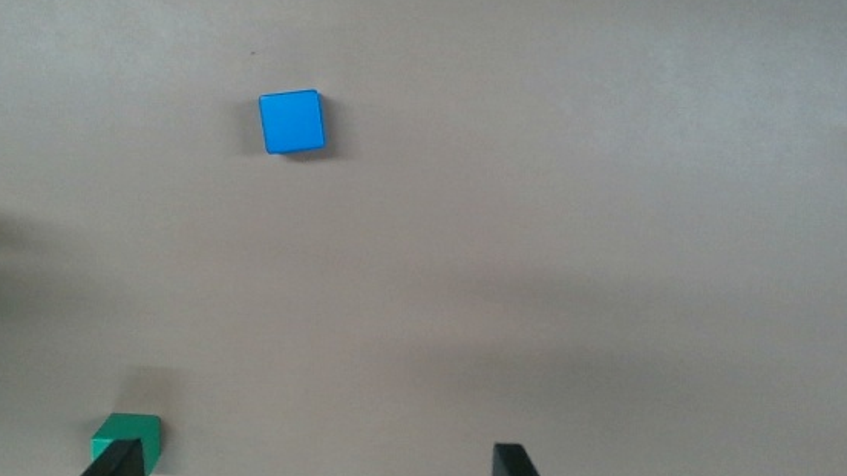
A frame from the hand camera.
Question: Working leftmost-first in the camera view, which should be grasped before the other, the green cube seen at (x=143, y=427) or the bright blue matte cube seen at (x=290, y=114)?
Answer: the green cube

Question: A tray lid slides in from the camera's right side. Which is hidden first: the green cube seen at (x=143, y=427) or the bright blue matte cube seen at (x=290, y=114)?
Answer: the bright blue matte cube

